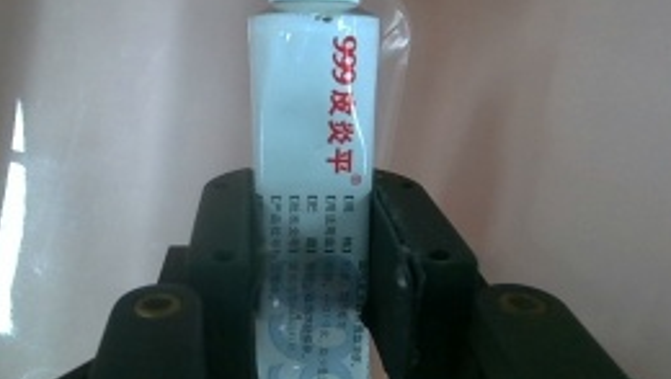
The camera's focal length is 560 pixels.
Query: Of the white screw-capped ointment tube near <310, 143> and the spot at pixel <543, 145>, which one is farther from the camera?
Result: The spot at pixel <543, 145>.
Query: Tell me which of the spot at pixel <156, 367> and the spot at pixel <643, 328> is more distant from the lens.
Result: The spot at pixel <643, 328>.
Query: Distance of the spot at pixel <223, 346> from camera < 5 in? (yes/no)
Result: Yes.
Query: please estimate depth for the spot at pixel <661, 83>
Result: 3.9 in.
